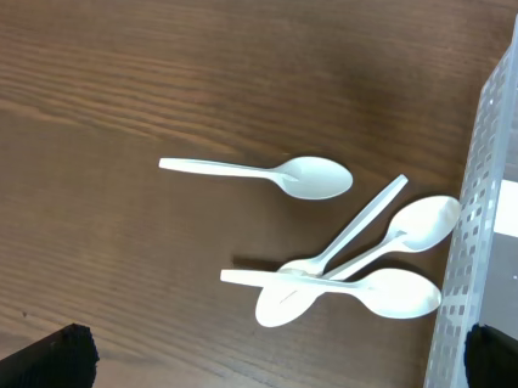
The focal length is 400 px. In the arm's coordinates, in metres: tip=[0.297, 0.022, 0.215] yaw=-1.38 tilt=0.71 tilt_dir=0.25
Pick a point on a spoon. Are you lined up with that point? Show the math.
Spoon: pixel (311, 176)
Spot straight below the gripper: (288, 322)
Offset right in the image ~ 0.020 m
Offset up in the image ~ 0.117 m
Image right, in the arm's axes = (cos(yaw), sin(yaw)) = (cos(-1.38), sin(-1.38)) = (0.190, -0.982)
Image up, in the arm's axes = (-sin(yaw), cos(yaw)) = (0.982, 0.190)
Move = offset right * image right + offset up * image up = 0.020 * (0.190, -0.982) + 0.117 * (0.982, 0.190) = (0.119, 0.003) m
Goal = tip + move = (0.297, 0.022) + (0.119, 0.003) = (0.416, 0.025) m
Length of the move = sqrt(0.119**2 + 0.003**2) = 0.119 m
Lined up (within 0.02 m)? 0.119 >= 0.02, so no
